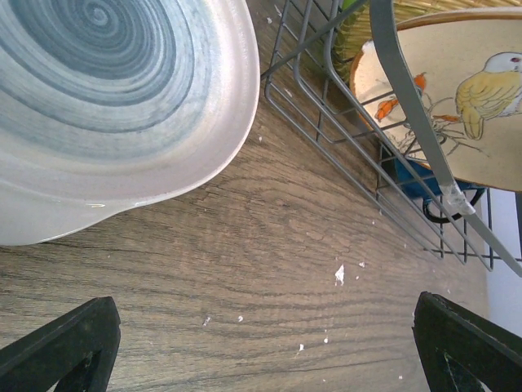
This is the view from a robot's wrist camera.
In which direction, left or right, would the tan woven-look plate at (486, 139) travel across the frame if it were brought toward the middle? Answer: left
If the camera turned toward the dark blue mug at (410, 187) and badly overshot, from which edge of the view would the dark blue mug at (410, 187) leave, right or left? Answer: left
